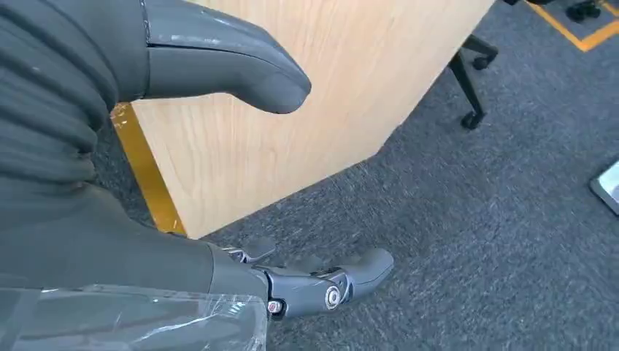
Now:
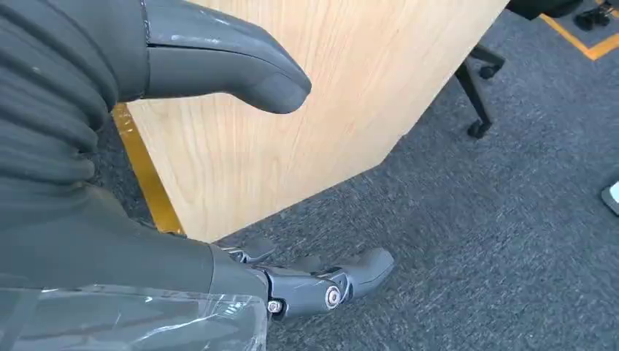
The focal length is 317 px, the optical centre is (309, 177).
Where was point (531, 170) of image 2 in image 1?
[522, 160]
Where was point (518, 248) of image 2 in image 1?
[510, 236]
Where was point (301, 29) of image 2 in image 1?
[298, 17]
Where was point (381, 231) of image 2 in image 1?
[377, 221]
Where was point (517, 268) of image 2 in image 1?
[509, 256]
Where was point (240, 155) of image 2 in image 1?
[237, 144]
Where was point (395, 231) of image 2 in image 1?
[390, 221]
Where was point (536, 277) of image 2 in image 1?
[528, 264]
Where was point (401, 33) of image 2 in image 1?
[396, 22]
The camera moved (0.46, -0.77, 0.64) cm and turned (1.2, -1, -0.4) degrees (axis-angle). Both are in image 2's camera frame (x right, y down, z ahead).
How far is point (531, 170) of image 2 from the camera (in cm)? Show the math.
Match in image 1: (522, 160)
Lens distortion: small
Corrected for the turn = (522, 160) rotated by (-1.2, 1, 0.4) degrees = (530, 168)
Parallax in y = 168 − 170 = -2 px, too small to triangulate
Estimated depth ≈ 122.7 cm
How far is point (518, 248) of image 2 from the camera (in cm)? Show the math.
Match in image 1: (510, 236)
Lens distortion: small
Corrected for the turn = (510, 236) rotated by (-1.2, 1, 0.4) degrees = (518, 245)
Parallax in y = 245 − 248 = -3 px, too small to triangulate
Estimated depth ≈ 103.6 cm
